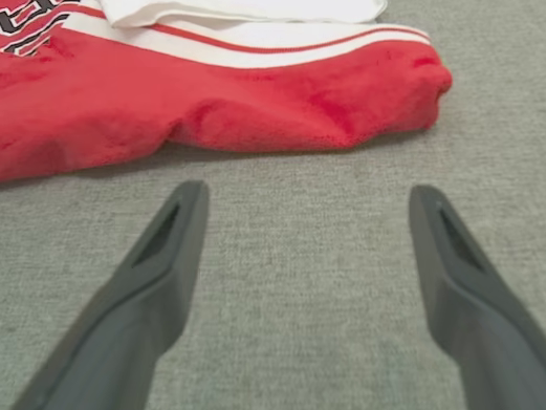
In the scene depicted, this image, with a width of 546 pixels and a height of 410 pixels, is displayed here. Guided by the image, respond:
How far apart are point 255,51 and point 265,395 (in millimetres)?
132

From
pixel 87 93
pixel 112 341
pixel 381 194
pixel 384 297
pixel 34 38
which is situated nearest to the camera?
pixel 112 341

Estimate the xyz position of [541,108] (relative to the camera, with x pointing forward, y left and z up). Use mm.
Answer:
(191, -105, 38)

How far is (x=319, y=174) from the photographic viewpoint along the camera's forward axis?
18.1cm

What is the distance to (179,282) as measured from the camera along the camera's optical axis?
85 millimetres

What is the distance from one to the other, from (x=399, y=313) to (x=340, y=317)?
0.055 ft

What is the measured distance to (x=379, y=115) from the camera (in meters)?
0.179

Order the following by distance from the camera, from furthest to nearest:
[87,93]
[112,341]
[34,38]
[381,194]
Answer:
[34,38] > [87,93] > [381,194] > [112,341]

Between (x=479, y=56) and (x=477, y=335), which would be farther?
(x=479, y=56)

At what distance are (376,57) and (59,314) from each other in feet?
0.446

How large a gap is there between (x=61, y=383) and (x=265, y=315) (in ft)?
0.283

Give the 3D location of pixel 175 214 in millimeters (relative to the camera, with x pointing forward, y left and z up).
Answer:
(97, 18, -2)

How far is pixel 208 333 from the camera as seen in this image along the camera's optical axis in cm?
14.8

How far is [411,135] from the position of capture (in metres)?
0.189

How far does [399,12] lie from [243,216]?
0.493 ft

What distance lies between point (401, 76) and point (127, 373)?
0.141 m

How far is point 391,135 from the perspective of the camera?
0.623 ft

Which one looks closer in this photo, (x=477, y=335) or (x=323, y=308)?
(x=477, y=335)

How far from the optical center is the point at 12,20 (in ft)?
0.921

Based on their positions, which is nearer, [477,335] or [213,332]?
[477,335]

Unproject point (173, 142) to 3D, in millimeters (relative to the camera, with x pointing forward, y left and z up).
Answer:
(187, 36, 23)

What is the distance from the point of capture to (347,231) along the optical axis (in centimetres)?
16.4

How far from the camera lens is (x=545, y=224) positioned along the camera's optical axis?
0.513 ft
